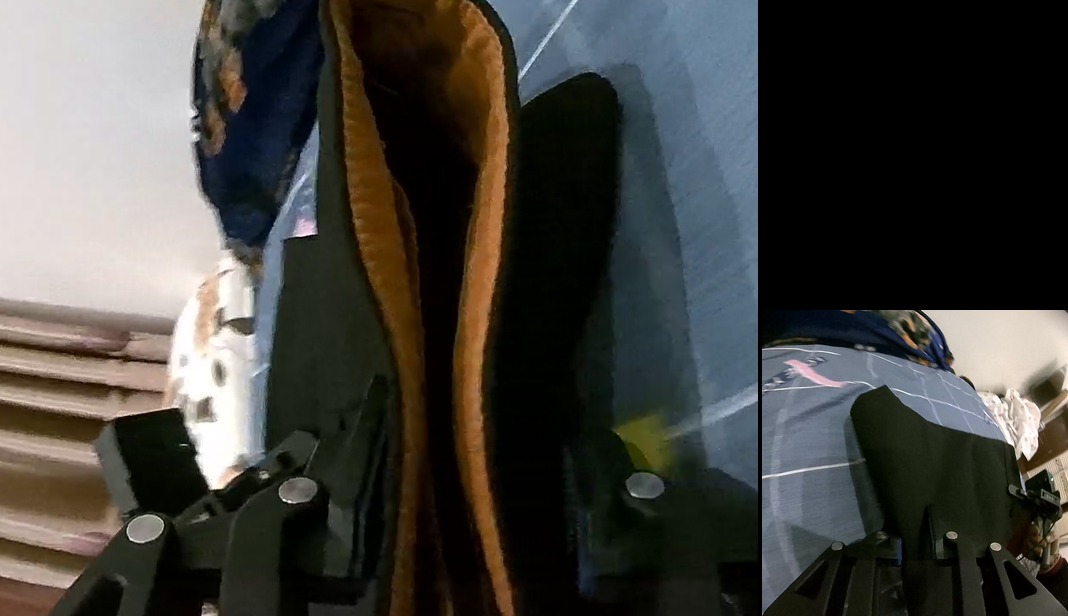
<question>Need depth of the point at (x=204, y=363) from the camera. (Unit: cm)</question>
<answer>I'd estimate 96 cm.</answer>
<question>Need depth of the point at (x=581, y=62) from the camera. (Unit: cm)</question>
<answer>I'd estimate 13 cm.</answer>
<question>Need depth of the point at (x=679, y=38) from the camera. (Unit: cm)</question>
<answer>I'd estimate 9 cm.</answer>
<question>Need depth of the point at (x=738, y=252) from the camera. (Unit: cm)</question>
<answer>I'd estimate 8 cm.</answer>
<question>Need depth of the point at (x=176, y=462) from the camera. (Unit: cm)</question>
<answer>I'd estimate 35 cm.</answer>
<question>Need depth of the point at (x=604, y=136) from the camera. (Unit: cm)</question>
<answer>I'd estimate 11 cm.</answer>
<question>i need the depth for the point at (x=246, y=310)
(Unit: cm)</question>
<answer>The point at (x=246, y=310) sits about 93 cm away.</answer>
